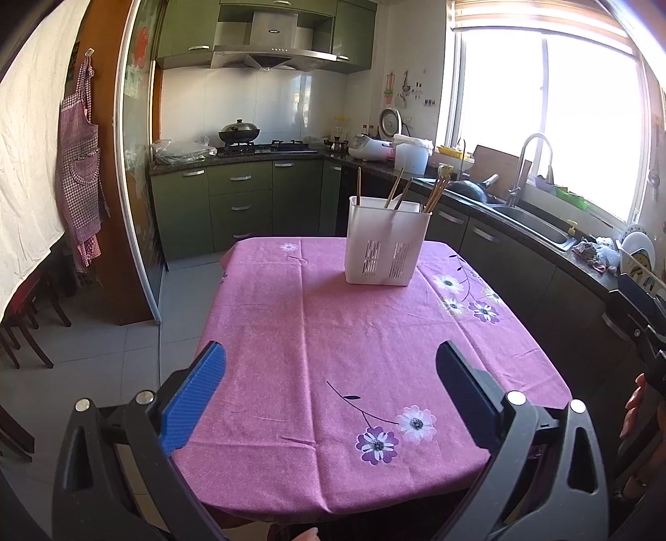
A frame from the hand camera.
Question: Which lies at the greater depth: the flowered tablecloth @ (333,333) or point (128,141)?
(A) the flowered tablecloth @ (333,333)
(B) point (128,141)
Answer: B

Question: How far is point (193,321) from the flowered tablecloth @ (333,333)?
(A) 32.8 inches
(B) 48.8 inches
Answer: B

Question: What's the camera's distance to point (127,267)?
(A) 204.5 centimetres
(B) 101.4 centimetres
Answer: B

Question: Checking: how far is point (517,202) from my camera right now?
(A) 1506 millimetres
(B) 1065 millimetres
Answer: B

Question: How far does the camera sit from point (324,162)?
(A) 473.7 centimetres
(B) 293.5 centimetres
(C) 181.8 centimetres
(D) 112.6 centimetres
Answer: C

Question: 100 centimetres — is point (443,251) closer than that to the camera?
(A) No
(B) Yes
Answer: B

